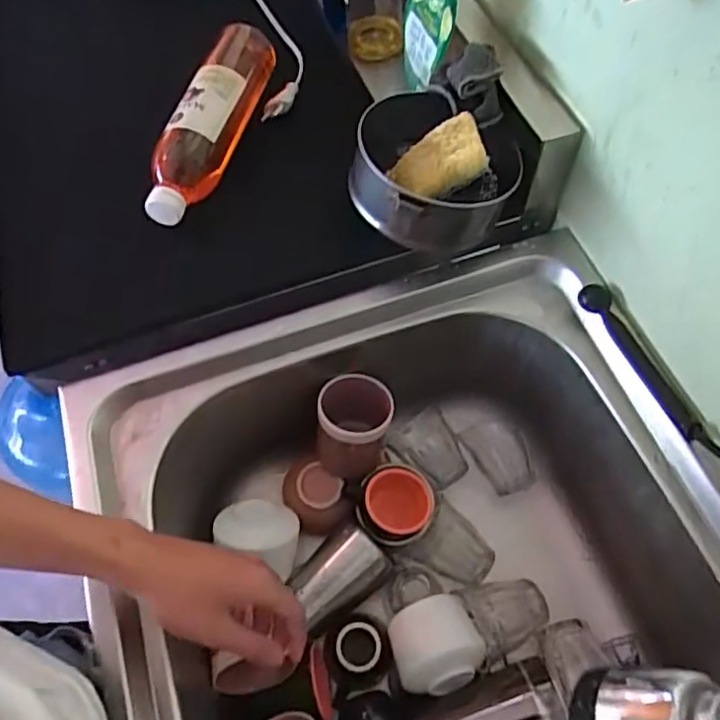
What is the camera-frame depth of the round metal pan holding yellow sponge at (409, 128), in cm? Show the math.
Edge pixels: (349, 171), (523, 171)
Real span parallel to the image plane ≈ 15.3 cm
Span in the image = 523 - 349 = 174 px
Focal length ≈ 630 px
Depth = focal length × real span / span in the image = 630 × 15.3 / 174 = 55.4 cm
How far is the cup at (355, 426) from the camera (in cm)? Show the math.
Edge pixels: (355, 373), (355, 480)
Real span parallel to the image plane ≈ 10.4 cm
Span in the image = 480 - 373 = 107 px
Depth = focal length × real span / span in the image = 630 × 10.4 / 107 = 61.2 cm
